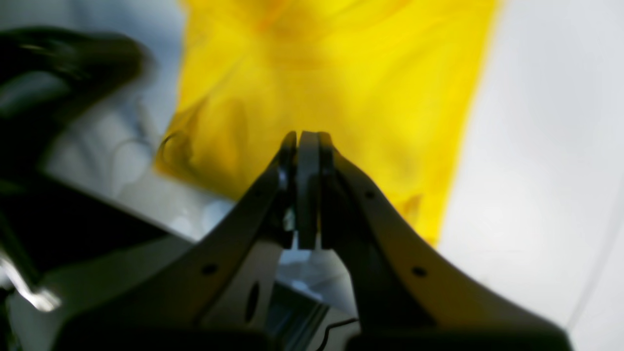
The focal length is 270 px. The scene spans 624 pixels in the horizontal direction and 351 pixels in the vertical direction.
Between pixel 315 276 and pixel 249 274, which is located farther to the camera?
pixel 315 276

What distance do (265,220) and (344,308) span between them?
184mm

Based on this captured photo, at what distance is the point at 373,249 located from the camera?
0.07m

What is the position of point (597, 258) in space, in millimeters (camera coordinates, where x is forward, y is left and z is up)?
(163, -177, -51)

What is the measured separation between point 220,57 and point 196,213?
150 mm

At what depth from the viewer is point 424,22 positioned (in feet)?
0.59

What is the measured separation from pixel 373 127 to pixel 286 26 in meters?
0.11

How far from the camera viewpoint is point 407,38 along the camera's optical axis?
0.604 feet

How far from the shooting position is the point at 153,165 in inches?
10.90

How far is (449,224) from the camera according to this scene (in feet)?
0.62

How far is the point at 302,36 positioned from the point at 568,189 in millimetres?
209

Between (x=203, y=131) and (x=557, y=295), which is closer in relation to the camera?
(x=557, y=295)

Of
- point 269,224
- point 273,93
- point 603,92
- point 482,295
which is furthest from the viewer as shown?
point 273,93

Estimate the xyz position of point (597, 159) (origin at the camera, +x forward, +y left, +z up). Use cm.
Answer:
(15.8, -17.1, 1.0)

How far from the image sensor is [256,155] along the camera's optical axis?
235 millimetres

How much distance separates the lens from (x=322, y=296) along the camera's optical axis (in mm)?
232

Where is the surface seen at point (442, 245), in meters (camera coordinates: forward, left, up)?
(0.193, -0.094, -0.051)

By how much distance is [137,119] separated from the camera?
276 millimetres

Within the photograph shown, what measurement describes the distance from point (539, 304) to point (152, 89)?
1.198 feet

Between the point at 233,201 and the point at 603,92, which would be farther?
the point at 233,201

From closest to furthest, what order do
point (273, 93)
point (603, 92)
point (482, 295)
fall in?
point (482, 295) < point (603, 92) < point (273, 93)

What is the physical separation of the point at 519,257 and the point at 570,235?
31 mm

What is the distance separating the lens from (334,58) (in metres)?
0.20
